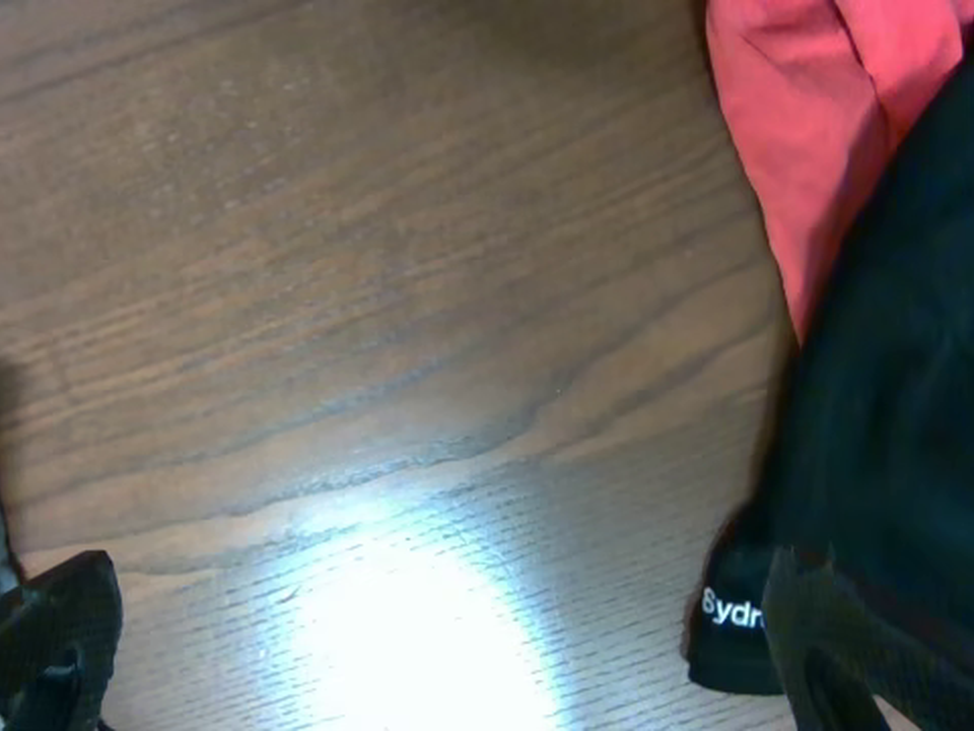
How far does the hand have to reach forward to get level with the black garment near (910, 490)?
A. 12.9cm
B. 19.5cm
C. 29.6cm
A
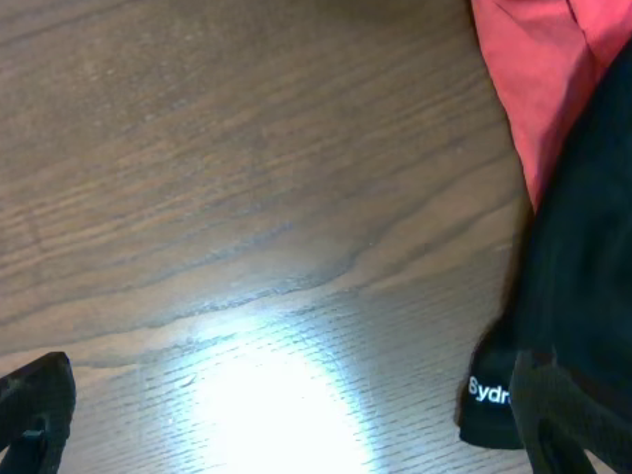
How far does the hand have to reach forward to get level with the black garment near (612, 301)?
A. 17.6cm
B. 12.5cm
B
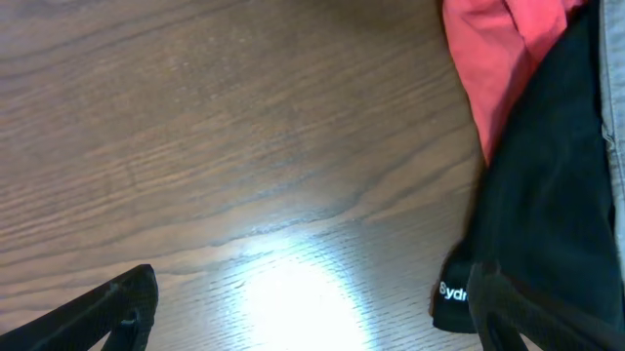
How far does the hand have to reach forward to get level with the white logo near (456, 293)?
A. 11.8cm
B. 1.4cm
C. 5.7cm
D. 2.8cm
A
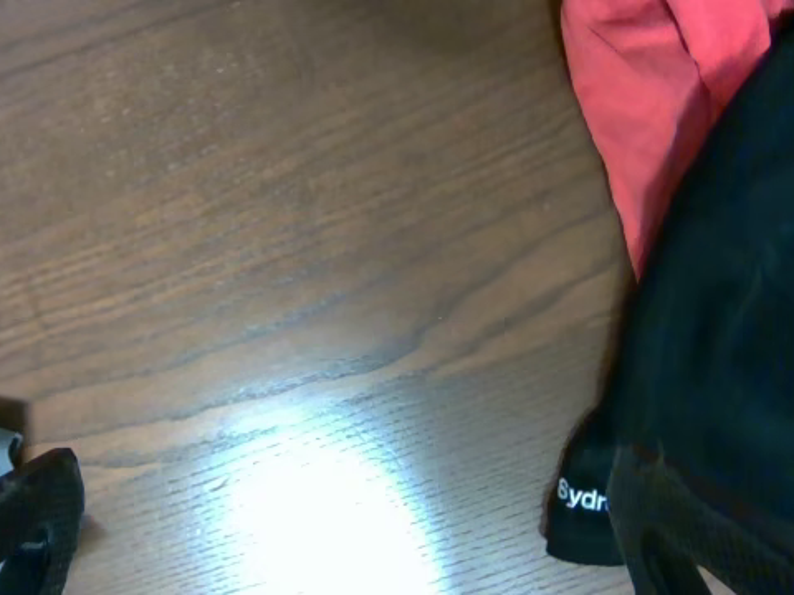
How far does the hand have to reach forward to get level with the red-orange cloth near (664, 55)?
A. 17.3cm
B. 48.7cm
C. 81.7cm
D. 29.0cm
A
